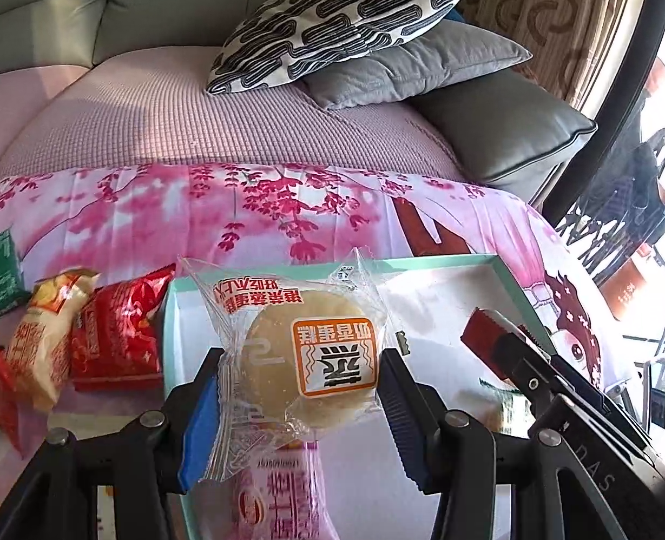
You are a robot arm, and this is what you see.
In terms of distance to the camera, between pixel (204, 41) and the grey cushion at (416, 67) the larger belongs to pixel (204, 41).
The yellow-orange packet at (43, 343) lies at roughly 12.7 cm from the camera.
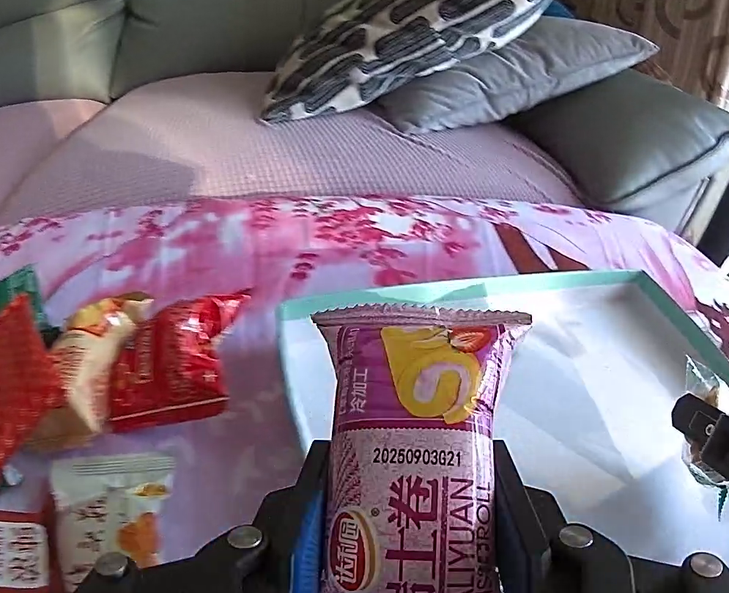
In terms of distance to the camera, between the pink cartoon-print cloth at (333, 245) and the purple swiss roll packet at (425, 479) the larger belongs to the pink cartoon-print cloth.
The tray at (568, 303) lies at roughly 31.0 cm from the camera.
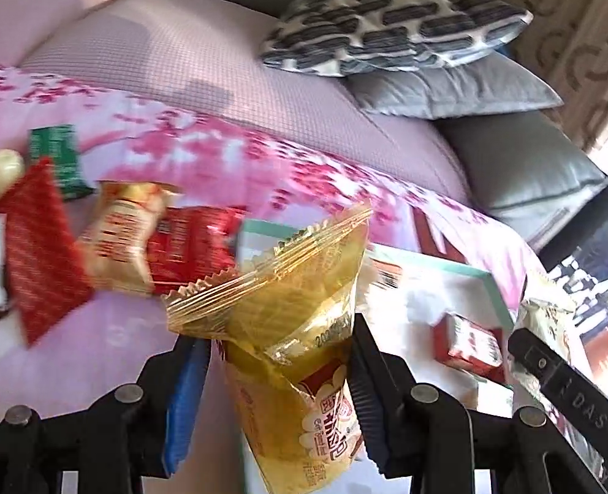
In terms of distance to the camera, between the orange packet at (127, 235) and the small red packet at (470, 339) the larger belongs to the small red packet.
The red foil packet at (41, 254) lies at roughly 18.8 cm from the camera.
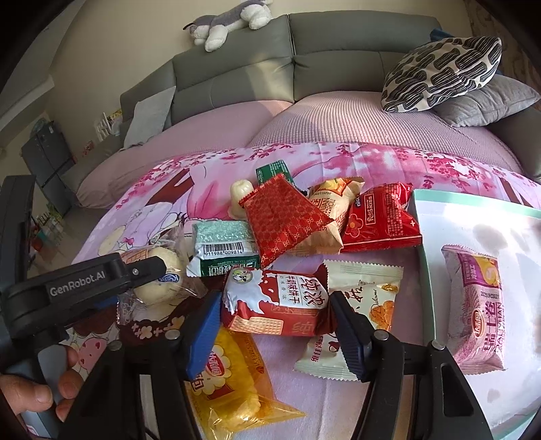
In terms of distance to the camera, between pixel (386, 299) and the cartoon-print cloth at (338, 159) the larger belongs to the cartoon-print cloth at (338, 159).
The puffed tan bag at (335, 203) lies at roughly 16.6 cm from the camera.
